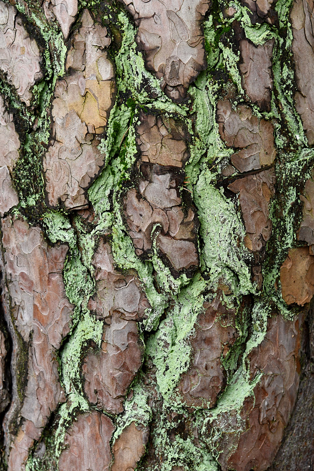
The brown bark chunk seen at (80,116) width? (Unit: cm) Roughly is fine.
4 cm
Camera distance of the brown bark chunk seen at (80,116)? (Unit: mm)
515 mm
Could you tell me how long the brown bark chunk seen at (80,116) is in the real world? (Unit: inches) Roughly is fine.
6 in
